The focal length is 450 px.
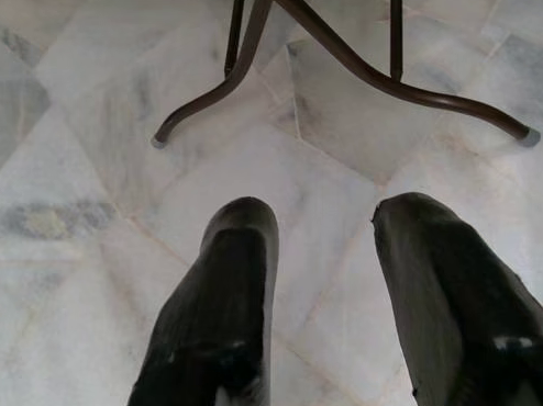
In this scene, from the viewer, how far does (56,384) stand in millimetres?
777

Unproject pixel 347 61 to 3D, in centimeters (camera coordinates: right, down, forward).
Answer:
(9.9, -18.4, 58.1)

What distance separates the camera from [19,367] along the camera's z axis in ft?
2.660

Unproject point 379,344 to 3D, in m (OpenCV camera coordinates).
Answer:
(0.161, 0.210, 0.651)

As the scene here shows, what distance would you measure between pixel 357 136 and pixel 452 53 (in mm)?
226

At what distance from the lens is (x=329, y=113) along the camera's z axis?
0.807m

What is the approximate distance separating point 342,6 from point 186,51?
331mm

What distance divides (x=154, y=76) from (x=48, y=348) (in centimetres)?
57.9

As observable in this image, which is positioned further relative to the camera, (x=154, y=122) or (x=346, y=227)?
(x=154, y=122)

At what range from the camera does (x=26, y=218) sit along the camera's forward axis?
3.001 ft

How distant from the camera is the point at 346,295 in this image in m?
0.687

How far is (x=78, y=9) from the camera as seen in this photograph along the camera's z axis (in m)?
1.072

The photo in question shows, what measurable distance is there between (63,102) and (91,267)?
399 mm

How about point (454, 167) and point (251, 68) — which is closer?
point (454, 167)

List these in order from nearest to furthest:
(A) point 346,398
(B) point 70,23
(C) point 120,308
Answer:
1. (A) point 346,398
2. (C) point 120,308
3. (B) point 70,23

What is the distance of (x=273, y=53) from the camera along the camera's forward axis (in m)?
0.882

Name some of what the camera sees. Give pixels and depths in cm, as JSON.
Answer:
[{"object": "table legs", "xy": [334, 49], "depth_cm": 56.4}]

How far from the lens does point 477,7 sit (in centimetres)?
81.4
